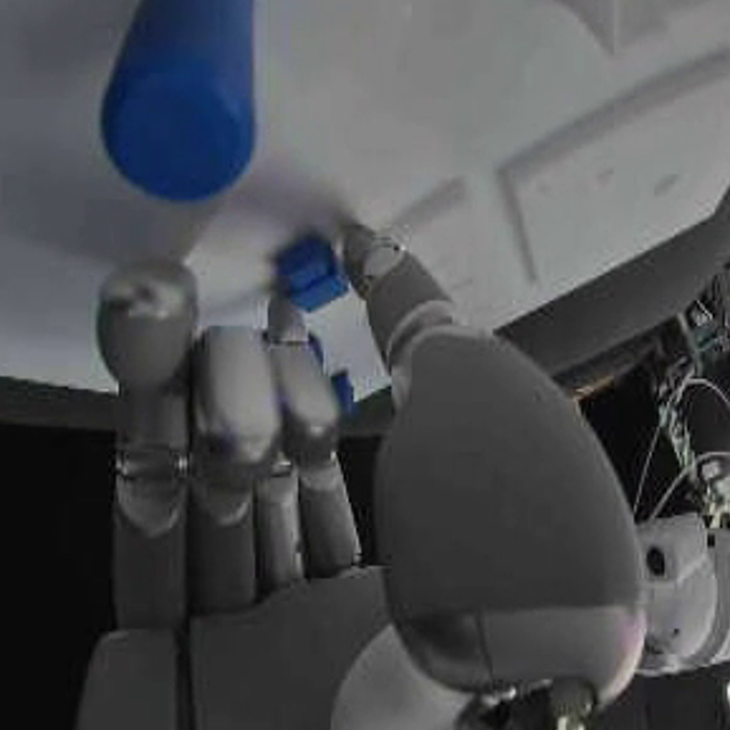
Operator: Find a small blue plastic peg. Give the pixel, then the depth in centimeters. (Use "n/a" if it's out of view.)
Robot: [306, 269], 12.6cm
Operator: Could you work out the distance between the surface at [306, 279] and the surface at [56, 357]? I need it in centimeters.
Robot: I'd say 13.7cm.
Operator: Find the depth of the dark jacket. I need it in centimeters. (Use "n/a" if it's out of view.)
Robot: n/a
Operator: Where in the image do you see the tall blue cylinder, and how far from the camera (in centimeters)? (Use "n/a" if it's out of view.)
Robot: [180, 59], 2.4cm
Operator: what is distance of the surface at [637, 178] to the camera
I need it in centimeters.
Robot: 12.3cm.
